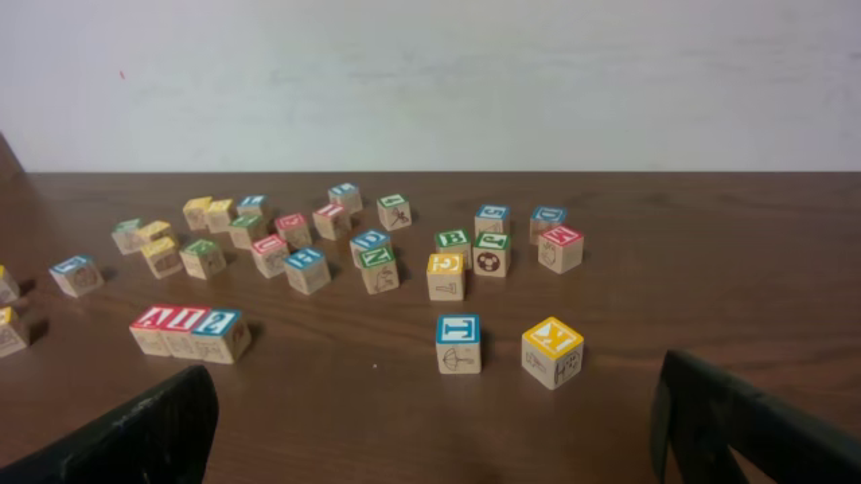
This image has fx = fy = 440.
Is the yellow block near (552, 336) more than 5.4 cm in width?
No
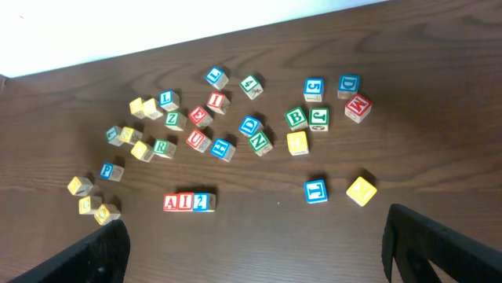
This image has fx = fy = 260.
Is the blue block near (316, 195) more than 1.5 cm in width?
Yes
